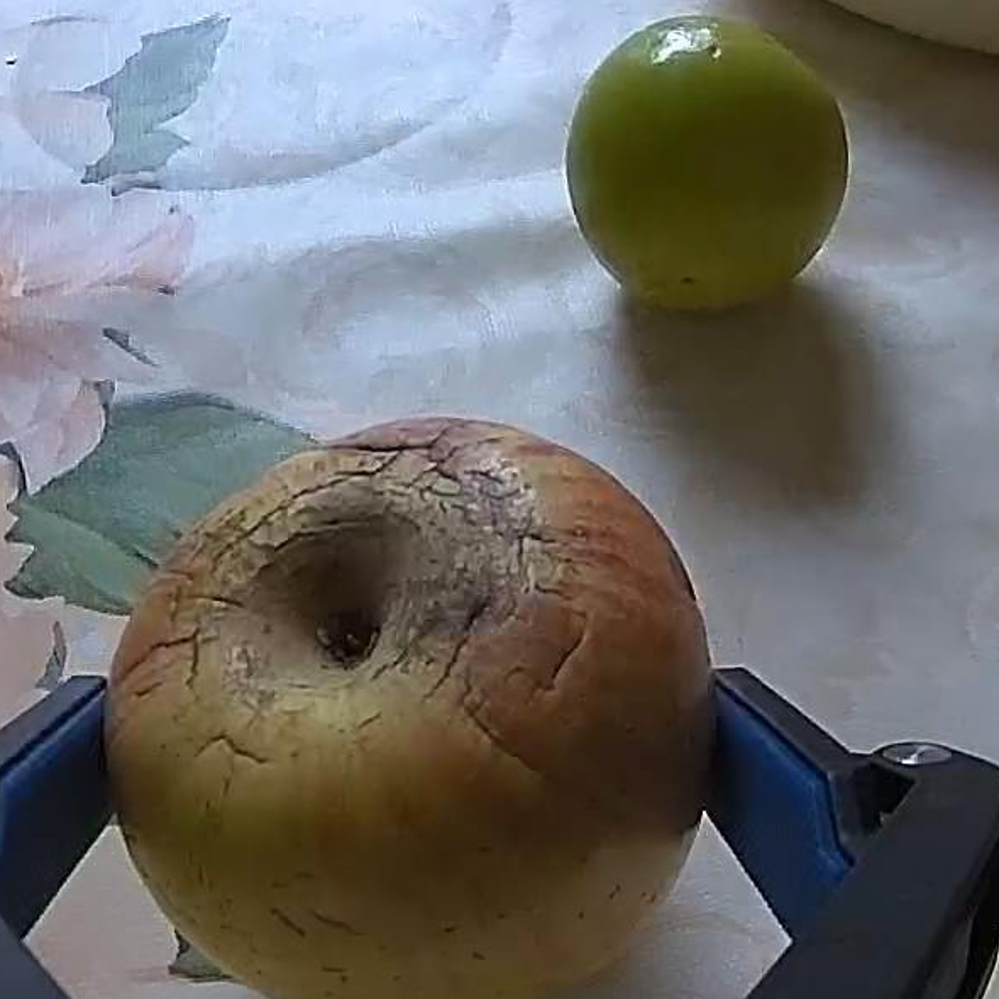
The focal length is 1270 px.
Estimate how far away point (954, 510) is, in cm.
20.5
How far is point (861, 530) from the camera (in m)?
0.204
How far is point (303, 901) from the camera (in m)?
0.112
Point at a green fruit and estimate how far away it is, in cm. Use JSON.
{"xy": [706, 139], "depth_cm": 21.0}
